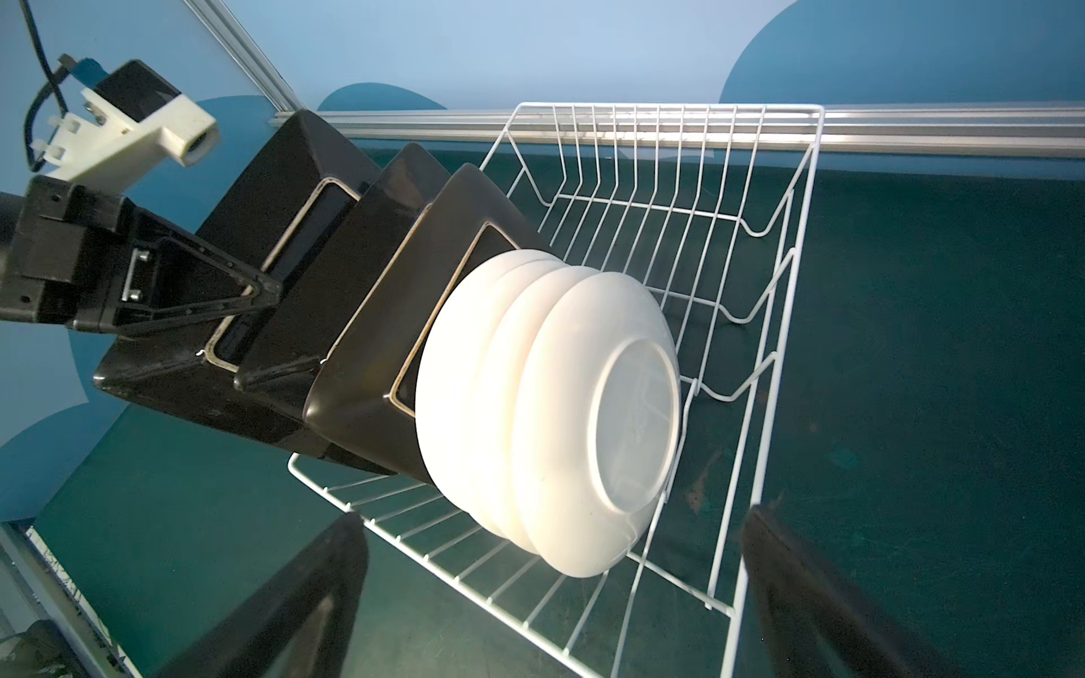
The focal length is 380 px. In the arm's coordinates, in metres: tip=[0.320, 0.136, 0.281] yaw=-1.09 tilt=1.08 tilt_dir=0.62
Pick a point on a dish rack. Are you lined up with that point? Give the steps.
Dish rack: pixel (657, 210)
Where the gripper would land if lowered vertically: (619, 559)
Offset right in the image ≈ 0.083 m
Offset up in the image ≈ 0.349 m
Image right, in the arm's axes = (cos(yaw), sin(yaw)) = (cos(-1.09), sin(-1.09)) = (0.462, -0.887)
Image up, in the arm's axes = (-sin(yaw), cos(yaw)) = (0.887, 0.462)
Move = offset right · image right + offset up · image up = 0.083 · (0.462, -0.887) + 0.349 · (0.887, 0.462) = (0.348, 0.088) m
New position = tip + move = (0.320, 0.136) + (0.348, 0.088) = (0.668, 0.224) m
Length of the move = √(0.348² + 0.088²) = 0.359 m
Lined up (within 0.02 m)? 0.359 ≥ 0.02, so no
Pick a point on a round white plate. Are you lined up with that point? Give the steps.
Round white plate: pixel (597, 399)
Where the gripper would land if lowered vertically: (619, 559)
Offset right in the image ≈ 0.004 m
Offset up in the image ≈ 0.076 m
Image right, in the arm's axes = (cos(yaw), sin(yaw)) = (cos(-1.09), sin(-1.09)) = (0.462, -0.887)
Image up, in the arm's axes = (-sin(yaw), cos(yaw)) = (0.887, 0.462)
Move = offset right · image right + offset up · image up = 0.004 · (0.462, -0.887) + 0.076 · (0.887, 0.462) = (0.069, 0.032) m
New position = tip + move = (0.320, 0.136) + (0.069, 0.032) = (0.389, 0.168) m
Length of the move = √(0.069² + 0.032²) = 0.076 m
Lined up (within 0.02 m)? 0.076 ≥ 0.02, so no
